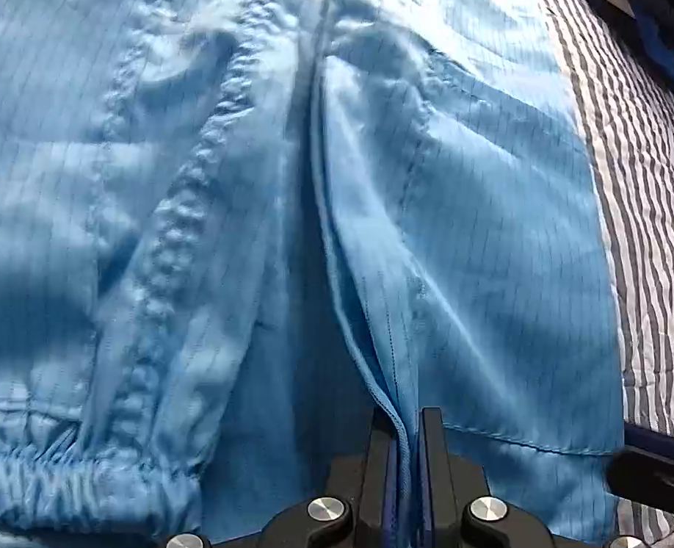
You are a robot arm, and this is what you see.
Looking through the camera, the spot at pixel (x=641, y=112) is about 13.4 in away.
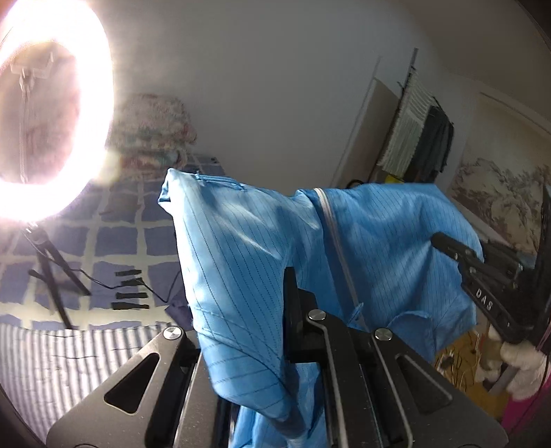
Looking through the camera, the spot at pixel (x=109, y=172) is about 25.0 in away.
